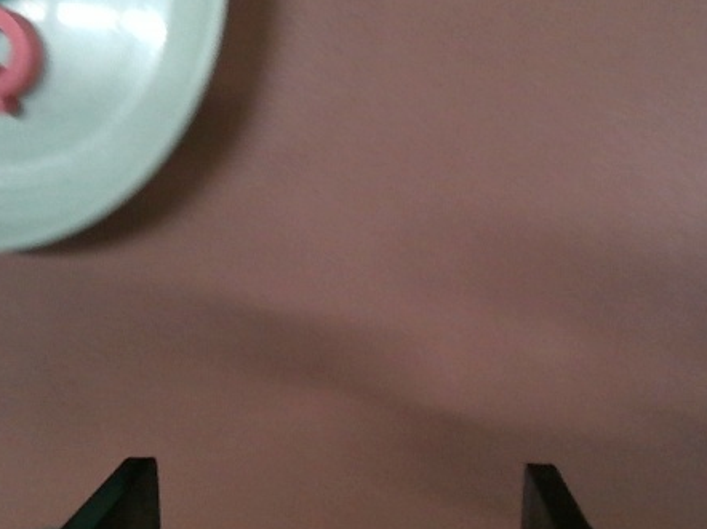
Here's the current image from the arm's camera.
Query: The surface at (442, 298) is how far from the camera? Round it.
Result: 9in
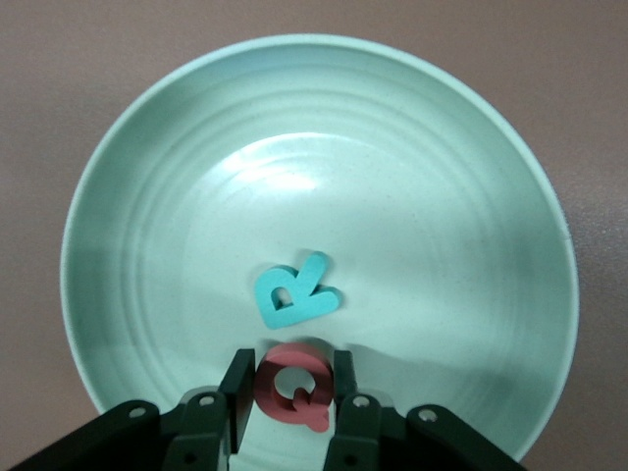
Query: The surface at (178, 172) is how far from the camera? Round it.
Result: 6in
